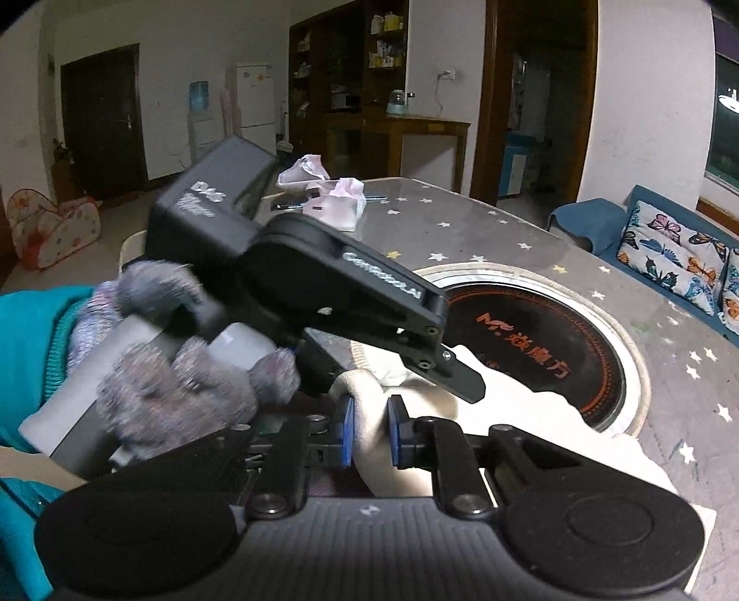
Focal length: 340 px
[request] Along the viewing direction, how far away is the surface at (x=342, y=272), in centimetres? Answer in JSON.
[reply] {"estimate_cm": 13.0}
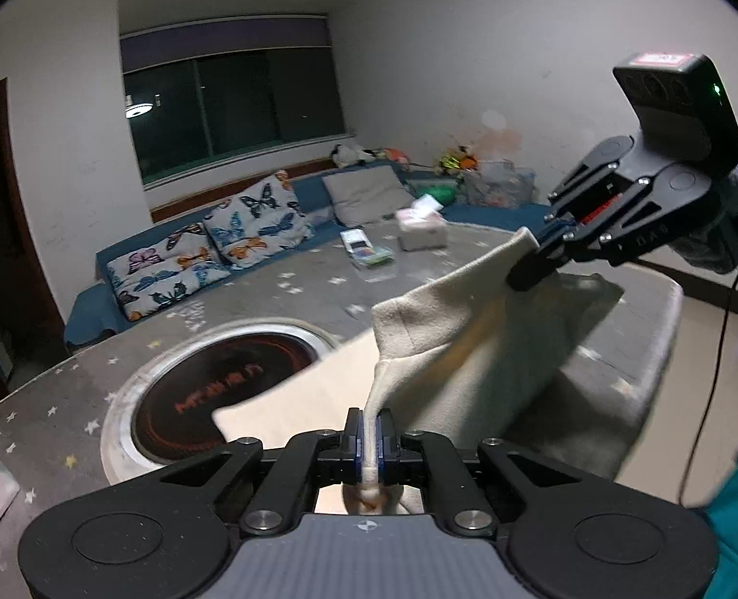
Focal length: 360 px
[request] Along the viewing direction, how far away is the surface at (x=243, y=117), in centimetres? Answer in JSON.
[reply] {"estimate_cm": 270.9}
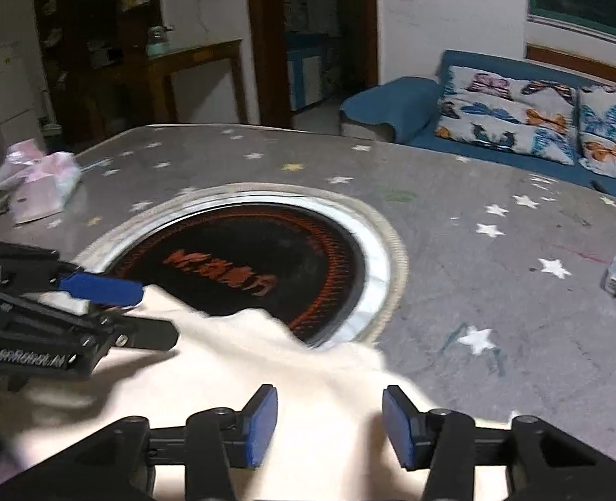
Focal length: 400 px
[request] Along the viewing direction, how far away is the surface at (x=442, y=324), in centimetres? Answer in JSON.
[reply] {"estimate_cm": 24.4}
